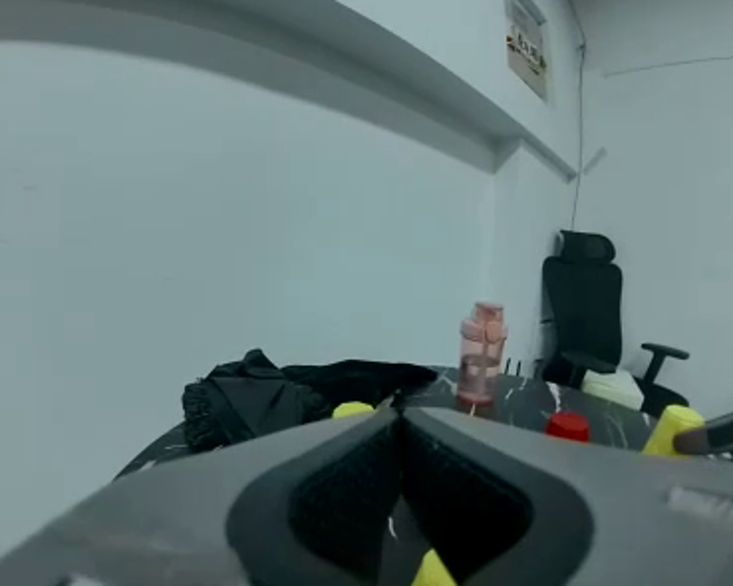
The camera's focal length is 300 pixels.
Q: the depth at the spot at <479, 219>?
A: around 42.4 in
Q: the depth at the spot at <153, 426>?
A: around 21.2 in
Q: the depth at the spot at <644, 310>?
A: around 46.3 in
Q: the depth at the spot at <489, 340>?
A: around 19.2 in
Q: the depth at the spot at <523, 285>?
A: around 46.3 in
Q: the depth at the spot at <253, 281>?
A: around 24.5 in
